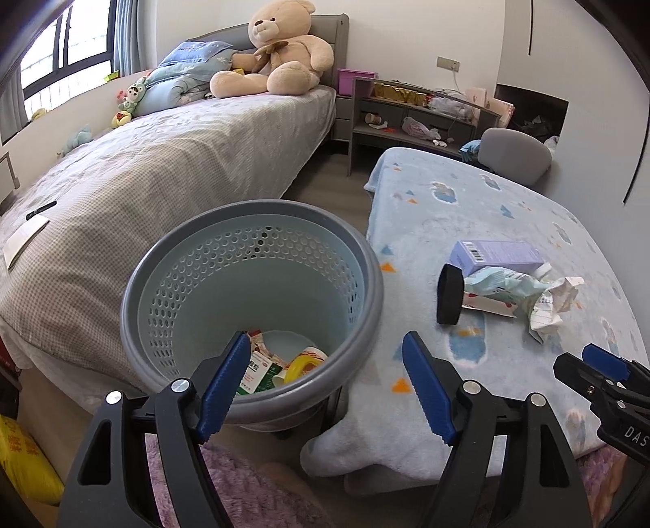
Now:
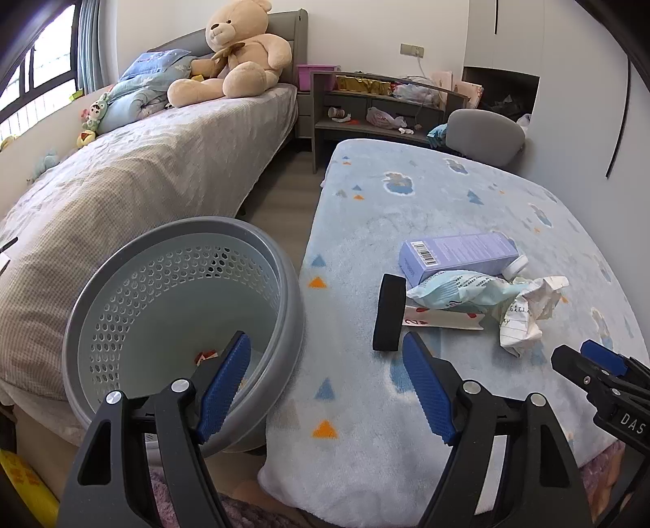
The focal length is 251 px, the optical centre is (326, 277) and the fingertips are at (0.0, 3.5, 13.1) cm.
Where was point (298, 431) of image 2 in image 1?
[379, 386]
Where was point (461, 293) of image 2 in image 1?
[506, 282]
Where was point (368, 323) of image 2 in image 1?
[431, 303]
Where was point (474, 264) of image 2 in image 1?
[510, 264]
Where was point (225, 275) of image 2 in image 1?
[290, 256]
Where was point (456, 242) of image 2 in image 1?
[496, 246]
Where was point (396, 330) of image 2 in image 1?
[457, 308]
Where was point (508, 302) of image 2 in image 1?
[536, 296]
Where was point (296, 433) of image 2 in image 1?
[378, 389]
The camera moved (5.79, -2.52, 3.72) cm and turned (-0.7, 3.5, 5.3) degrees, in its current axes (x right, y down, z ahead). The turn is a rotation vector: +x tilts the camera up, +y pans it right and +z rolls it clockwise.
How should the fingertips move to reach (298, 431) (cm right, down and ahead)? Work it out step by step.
Match in image 1: (379, 386)
Lens distortion: too large to triangulate
Depth by eye ≈ 14.9 cm
Right of the camera ≈ -2.0 cm
Down from the camera ≈ 10.6 cm
Offset = (right, down, depth) - fingertips = (-2.0, 10.6, 14.9) - (0.0, 3.5, 13.1) = (-2.0, 7.1, 1.8) cm
Between the fingers? no
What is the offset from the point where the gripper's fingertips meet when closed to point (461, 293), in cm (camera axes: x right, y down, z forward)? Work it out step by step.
Match in image 1: (506, 282)
Lens distortion: too large to triangulate
Depth by eye ≈ 16.5 cm
Right of the camera ≈ 9.9 cm
Down from the camera ≈ 1.2 cm
Offset = (right, down, depth) - fingertips = (9.9, 1.2, 16.5) - (0.0, 3.5, 13.1) = (9.9, -2.3, 3.4) cm
Between the fingers? no
